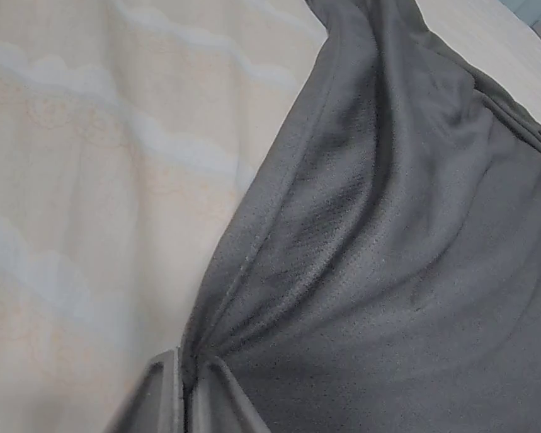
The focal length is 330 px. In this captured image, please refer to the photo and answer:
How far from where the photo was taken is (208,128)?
14.1 centimetres

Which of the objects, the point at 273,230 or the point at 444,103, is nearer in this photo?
the point at 273,230

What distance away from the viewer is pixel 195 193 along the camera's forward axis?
0.413 ft

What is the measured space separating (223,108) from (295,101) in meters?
0.044

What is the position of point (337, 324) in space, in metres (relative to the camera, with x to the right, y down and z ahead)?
(0.028, 0.043, 0.131)

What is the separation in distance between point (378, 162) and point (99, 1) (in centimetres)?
17.8

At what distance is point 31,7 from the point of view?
12.0 centimetres

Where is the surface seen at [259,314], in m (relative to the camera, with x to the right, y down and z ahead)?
(-0.003, 0.035, 0.116)

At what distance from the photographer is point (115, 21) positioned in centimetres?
14.2

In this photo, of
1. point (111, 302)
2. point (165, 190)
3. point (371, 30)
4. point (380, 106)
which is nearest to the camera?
point (111, 302)

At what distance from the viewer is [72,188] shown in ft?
0.338

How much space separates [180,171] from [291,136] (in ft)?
0.185

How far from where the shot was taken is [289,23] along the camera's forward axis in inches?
8.26

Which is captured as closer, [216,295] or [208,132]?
[216,295]

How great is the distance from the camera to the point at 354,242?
0.475 feet

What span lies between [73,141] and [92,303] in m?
0.064

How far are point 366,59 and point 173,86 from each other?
13.3 centimetres

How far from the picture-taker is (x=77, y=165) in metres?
0.107

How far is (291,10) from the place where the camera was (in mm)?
219

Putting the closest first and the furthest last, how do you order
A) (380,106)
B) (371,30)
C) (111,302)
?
(111,302), (380,106), (371,30)

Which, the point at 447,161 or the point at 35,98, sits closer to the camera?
the point at 35,98

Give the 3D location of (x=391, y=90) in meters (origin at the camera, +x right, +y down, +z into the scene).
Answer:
(0.080, -0.078, 0.202)

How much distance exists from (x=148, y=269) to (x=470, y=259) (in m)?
0.180
